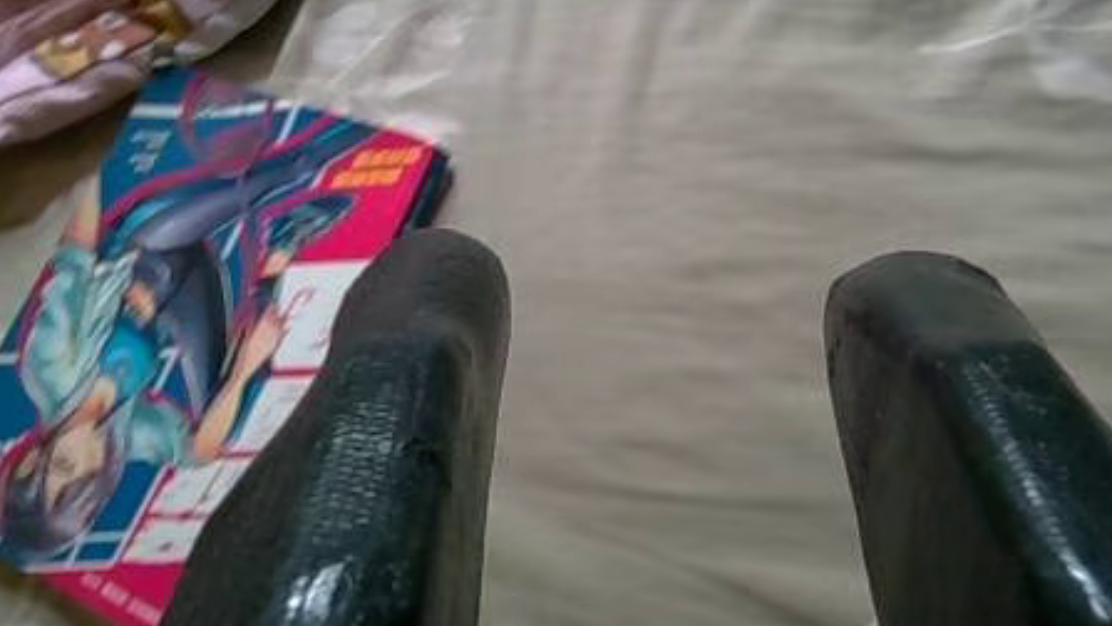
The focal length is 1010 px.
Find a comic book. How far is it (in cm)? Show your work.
Position in the image: (172, 353)
Opposite edges: (33, 572), (315, 107)
Size in the image = √((315 − 33)² + (572 − 107)²) = 544 px
Physical size ≈ 20.4 cm
Depth = focal length × physical size / size in the image = 1010 × 20.4 / 544 = 37.9 cm
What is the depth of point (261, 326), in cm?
38.0
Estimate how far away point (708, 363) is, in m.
0.341
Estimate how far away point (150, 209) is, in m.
0.413
